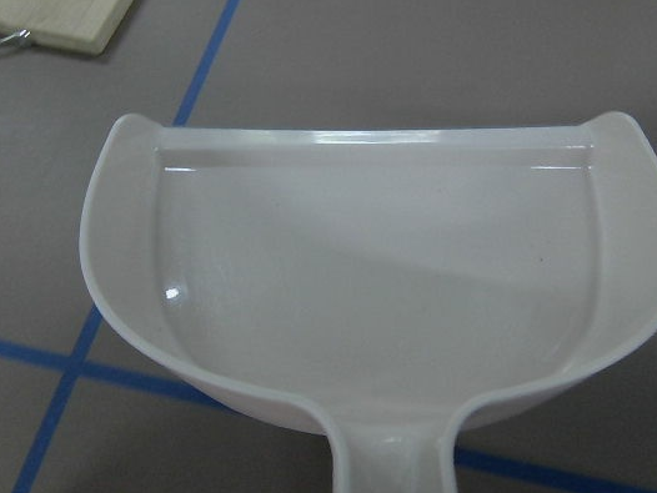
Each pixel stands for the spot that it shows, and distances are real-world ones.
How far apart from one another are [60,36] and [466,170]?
0.378 m

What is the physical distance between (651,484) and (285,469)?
20.8cm

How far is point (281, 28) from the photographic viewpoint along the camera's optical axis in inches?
19.16

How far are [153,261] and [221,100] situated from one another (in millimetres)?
236

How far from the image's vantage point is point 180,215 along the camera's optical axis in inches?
10.85

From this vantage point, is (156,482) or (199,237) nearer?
(199,237)

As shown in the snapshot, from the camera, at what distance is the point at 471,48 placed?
1.517 feet

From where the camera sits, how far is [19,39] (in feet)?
1.609

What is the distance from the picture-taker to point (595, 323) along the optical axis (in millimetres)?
244

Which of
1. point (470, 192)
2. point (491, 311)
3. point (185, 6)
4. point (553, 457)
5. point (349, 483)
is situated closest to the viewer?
point (349, 483)

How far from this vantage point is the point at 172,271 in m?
0.260

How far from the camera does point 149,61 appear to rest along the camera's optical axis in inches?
18.88

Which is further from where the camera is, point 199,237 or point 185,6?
point 185,6

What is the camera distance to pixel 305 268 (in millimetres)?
259

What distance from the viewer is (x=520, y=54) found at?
1.498ft

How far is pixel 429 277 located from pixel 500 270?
0.109 feet

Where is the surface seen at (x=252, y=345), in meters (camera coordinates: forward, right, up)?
(0.247, -0.032, -0.042)

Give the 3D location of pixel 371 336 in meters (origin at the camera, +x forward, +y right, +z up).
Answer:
(0.243, 0.018, -0.038)

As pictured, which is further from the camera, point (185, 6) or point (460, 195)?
point (185, 6)

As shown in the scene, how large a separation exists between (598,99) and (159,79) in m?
0.345

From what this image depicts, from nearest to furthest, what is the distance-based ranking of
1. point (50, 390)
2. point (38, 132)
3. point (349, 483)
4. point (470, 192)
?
point (349, 483)
point (470, 192)
point (50, 390)
point (38, 132)

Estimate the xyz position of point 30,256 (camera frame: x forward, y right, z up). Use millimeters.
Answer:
(411, -206, -7)

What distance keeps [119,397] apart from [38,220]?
14.9 centimetres
